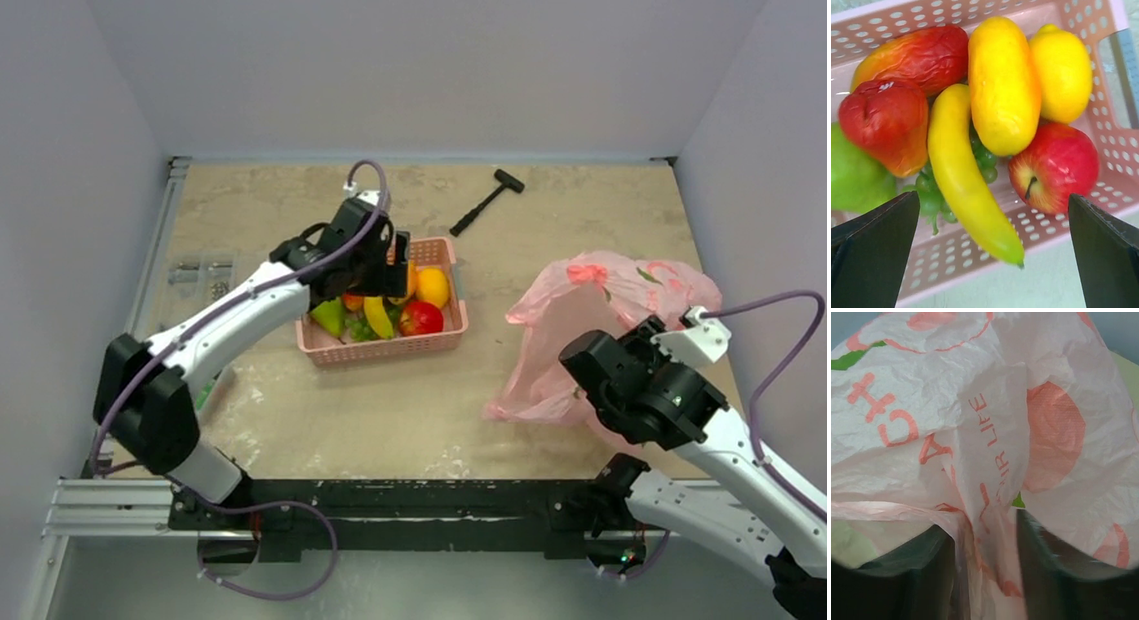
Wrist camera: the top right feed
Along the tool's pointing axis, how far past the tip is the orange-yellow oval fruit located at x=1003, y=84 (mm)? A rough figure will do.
85 mm
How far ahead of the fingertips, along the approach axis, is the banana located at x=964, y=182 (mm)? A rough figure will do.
39 mm
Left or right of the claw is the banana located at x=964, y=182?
Left
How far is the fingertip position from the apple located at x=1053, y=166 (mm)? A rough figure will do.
89 mm
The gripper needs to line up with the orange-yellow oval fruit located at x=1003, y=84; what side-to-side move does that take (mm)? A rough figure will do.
Right: 5 mm
